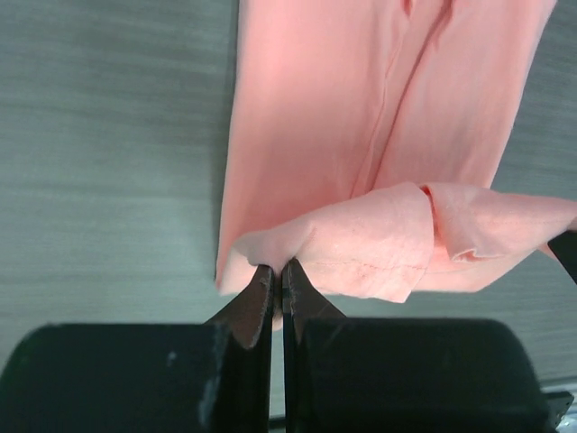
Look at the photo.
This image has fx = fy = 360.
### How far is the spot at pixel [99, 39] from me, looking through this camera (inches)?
Approximately 7.6in

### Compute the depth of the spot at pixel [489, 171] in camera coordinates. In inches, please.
Approximately 11.5in

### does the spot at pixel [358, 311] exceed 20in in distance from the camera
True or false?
False

